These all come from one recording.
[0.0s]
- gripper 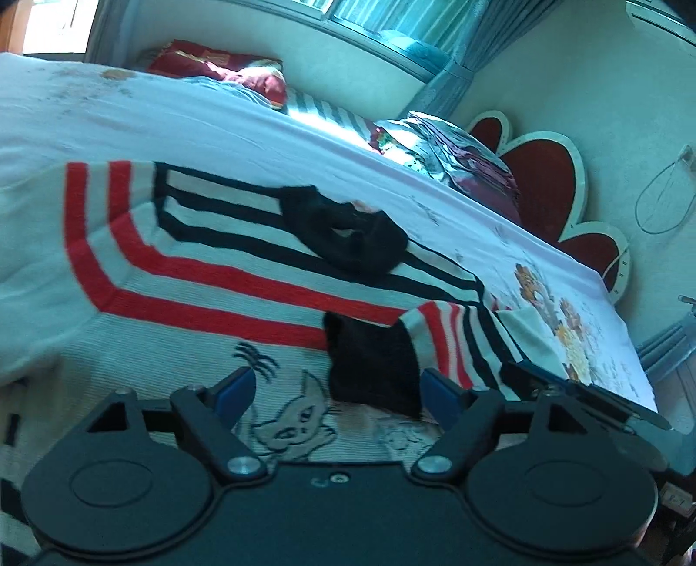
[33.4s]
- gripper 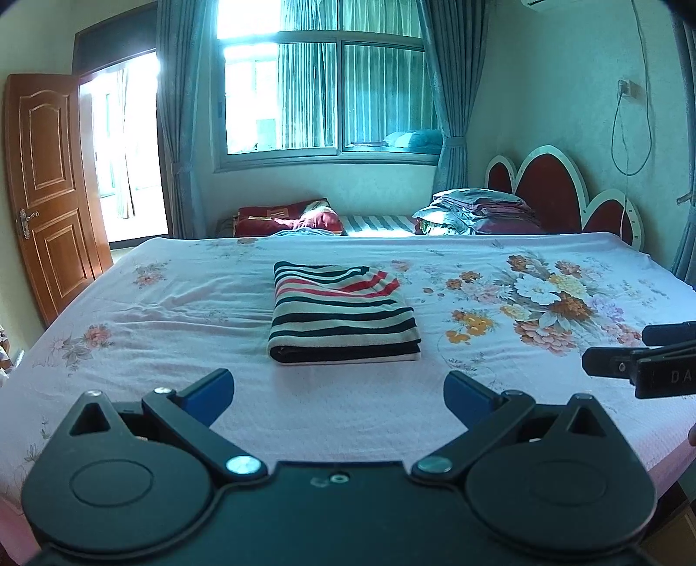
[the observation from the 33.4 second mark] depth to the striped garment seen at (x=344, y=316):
49.5 centimeters
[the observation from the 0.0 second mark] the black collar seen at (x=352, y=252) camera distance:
31.2 centimeters
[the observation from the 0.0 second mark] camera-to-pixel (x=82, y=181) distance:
18.3 centimeters
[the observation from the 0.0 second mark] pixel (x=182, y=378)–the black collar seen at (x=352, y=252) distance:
20.0 centimeters
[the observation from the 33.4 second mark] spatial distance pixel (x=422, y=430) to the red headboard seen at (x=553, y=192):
182.5 centimeters
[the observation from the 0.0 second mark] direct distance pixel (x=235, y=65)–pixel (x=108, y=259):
149.2 centimeters
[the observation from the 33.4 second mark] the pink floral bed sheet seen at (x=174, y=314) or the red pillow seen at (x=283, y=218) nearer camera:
The pink floral bed sheet
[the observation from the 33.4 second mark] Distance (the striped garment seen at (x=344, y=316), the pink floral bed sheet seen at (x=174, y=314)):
32.2 centimeters
